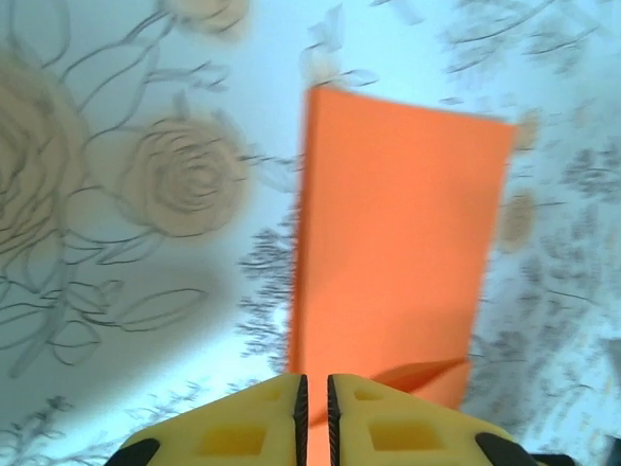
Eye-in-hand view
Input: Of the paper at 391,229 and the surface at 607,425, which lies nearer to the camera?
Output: The paper at 391,229
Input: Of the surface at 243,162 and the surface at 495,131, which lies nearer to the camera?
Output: The surface at 243,162
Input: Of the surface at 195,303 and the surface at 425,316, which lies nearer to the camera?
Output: The surface at 195,303
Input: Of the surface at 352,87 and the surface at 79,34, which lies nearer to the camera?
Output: The surface at 79,34
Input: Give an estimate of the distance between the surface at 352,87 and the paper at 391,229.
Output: 47 mm
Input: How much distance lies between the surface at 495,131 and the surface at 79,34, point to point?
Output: 140 mm
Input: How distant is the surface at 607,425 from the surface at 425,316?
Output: 310 mm
